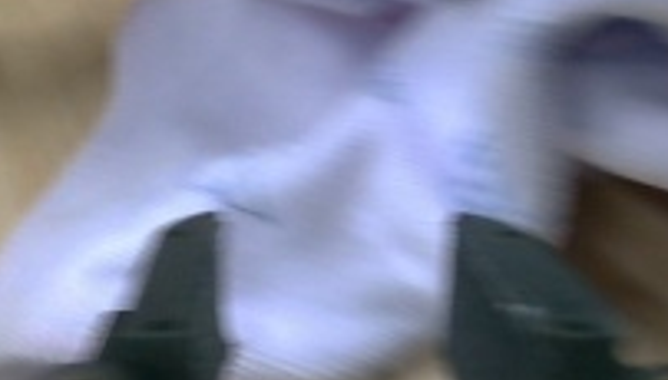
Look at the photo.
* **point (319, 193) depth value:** 0.142m.
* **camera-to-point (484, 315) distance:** 0.085m.
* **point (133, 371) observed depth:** 0.070m.
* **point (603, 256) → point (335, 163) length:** 0.061m.
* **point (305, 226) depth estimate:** 0.142m.
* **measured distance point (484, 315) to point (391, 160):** 0.056m.
